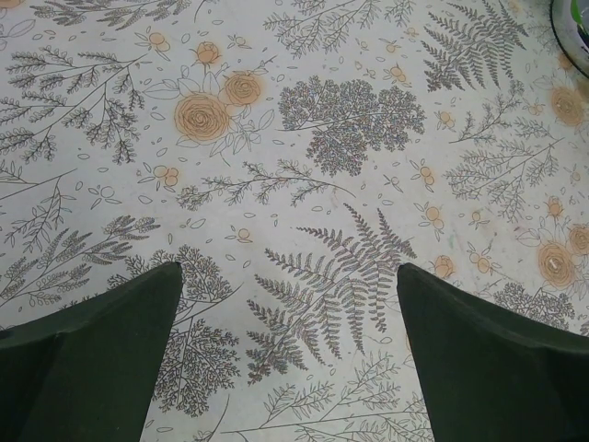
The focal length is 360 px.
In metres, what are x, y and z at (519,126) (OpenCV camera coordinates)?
(0.216, -0.096, 0.343)

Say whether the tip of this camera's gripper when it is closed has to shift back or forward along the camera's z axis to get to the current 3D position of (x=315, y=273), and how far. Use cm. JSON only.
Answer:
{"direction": "forward", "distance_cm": 11.1}

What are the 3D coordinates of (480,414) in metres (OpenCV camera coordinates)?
(0.044, 0.046, 0.085)

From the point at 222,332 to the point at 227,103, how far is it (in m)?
0.168

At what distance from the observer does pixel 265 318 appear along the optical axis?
24.4cm

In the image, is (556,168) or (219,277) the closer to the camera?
(219,277)

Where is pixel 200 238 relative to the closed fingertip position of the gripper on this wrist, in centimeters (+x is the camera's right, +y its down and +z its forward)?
(-6.3, -1.0, 9.7)

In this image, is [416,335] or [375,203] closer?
[416,335]

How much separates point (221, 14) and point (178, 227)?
0.181m

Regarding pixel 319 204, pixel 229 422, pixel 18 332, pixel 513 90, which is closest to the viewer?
pixel 18 332

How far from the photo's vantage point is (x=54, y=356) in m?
0.073

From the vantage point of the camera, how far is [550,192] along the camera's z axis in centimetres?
33.4

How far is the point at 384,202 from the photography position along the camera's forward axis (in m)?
0.287

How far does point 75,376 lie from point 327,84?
0.912 feet

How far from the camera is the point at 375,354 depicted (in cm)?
25.7

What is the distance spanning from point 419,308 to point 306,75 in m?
0.232

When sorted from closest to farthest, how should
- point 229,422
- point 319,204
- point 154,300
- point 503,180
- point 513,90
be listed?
point 154,300 → point 229,422 → point 319,204 → point 503,180 → point 513,90

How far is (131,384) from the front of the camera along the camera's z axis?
106 mm

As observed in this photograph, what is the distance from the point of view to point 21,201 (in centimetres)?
22.4

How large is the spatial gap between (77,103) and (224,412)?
0.230 m

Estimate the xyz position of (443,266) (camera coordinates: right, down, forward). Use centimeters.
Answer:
(11.8, 3.3, 28.7)

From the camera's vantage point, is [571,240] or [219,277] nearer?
[219,277]

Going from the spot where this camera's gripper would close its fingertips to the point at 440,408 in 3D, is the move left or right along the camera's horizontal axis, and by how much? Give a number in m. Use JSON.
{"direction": "right", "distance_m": 0.048}

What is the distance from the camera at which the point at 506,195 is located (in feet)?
1.051

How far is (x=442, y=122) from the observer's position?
320 mm

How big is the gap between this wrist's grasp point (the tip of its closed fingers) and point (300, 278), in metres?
0.109

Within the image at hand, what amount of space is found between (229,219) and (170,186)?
47 mm
